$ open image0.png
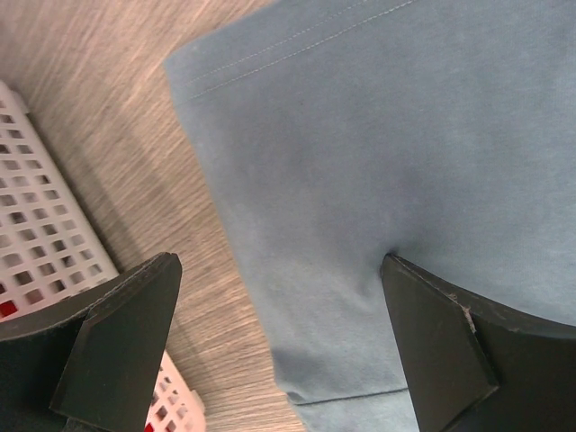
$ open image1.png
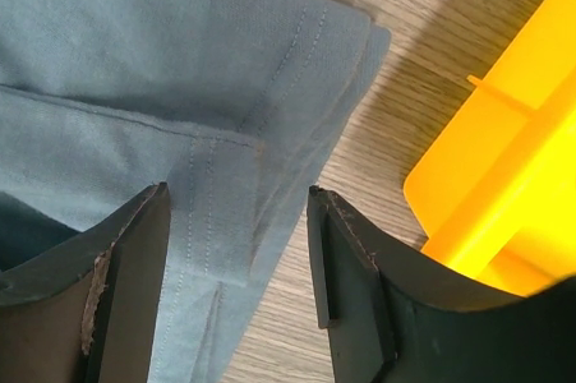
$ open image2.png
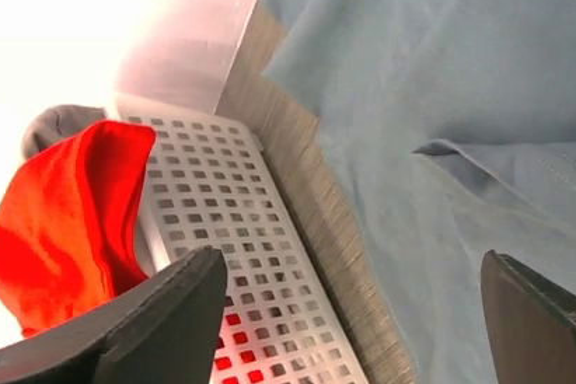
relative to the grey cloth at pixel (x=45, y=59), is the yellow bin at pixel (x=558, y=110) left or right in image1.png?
Right.
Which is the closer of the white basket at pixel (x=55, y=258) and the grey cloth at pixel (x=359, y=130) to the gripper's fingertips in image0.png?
The grey cloth.
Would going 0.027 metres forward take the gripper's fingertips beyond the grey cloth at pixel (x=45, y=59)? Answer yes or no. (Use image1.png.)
No.
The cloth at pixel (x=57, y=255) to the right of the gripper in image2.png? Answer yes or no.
No.
